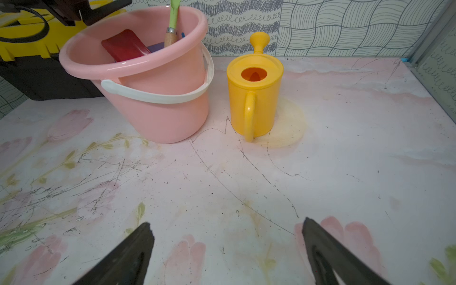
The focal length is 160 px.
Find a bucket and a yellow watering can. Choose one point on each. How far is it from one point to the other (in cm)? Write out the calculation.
Bucket: at (154, 86), depth ≈ 21.7 cm
Yellow watering can: at (254, 71), depth ≈ 27.3 cm
Difference in the image plane ≈ 15.1 cm
Depth difference = 27.3 - 21.7 = 5.6 cm
Distance = sqrt(difference in the image plane^2 + depth difference^2) = sqrt(15.1^2 + 5.6^2) = 16.1 cm
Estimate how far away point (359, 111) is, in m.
0.349
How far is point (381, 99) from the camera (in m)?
0.363
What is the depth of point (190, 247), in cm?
22.9
